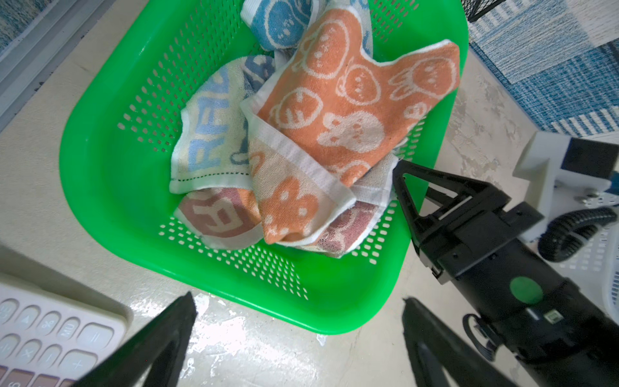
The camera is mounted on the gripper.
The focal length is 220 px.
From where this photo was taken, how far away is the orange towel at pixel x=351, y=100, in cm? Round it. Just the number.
23

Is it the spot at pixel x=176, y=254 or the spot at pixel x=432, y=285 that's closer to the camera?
spot at pixel x=176, y=254

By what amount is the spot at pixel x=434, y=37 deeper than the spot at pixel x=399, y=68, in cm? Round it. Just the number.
4

